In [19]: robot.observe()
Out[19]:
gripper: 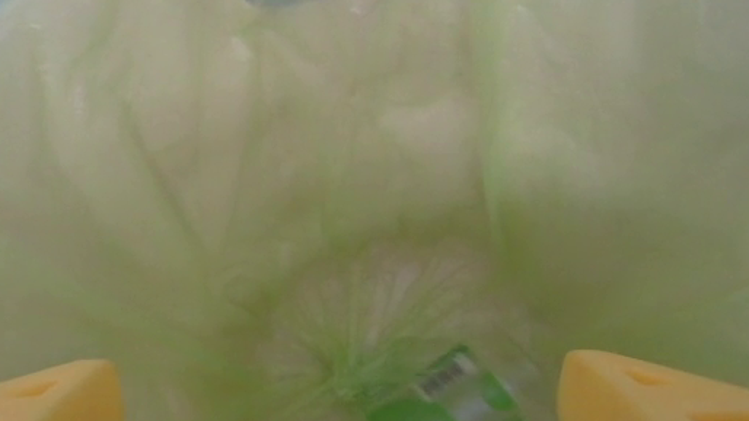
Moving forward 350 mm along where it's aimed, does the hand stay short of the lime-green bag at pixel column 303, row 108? No.
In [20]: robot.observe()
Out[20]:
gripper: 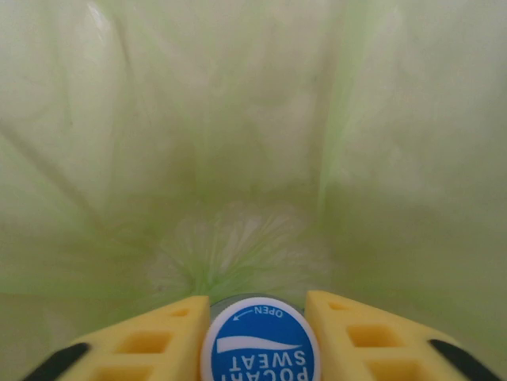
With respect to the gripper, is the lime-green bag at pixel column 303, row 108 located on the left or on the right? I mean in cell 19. Left.
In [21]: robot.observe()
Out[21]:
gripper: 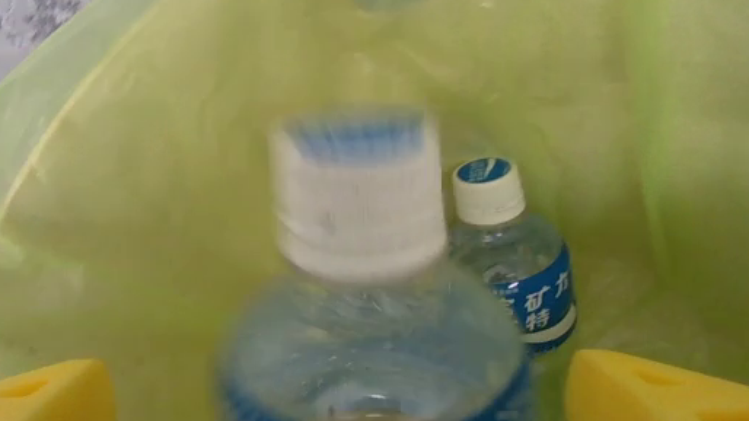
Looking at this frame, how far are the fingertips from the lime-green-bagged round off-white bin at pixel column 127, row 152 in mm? 97 mm.
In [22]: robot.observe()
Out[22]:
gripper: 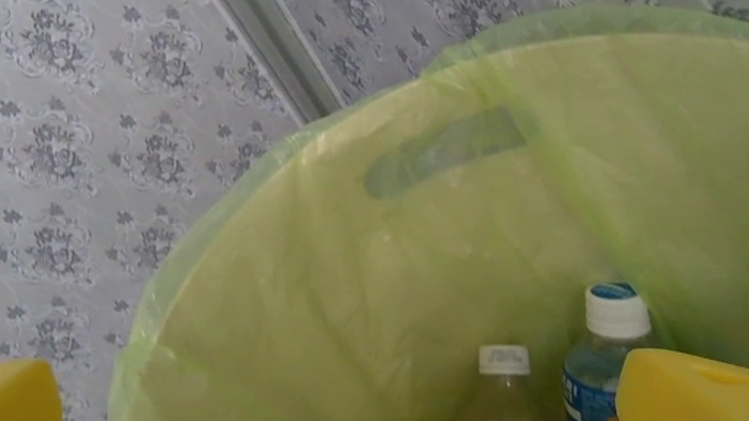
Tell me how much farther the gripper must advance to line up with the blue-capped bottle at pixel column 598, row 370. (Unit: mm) 156 mm.
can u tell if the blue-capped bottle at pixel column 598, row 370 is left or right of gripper Right.
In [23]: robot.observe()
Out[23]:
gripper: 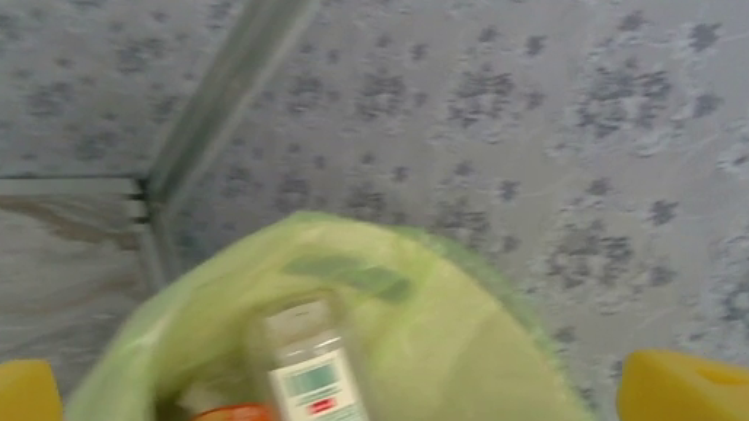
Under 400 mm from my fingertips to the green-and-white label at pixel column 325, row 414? Yes.
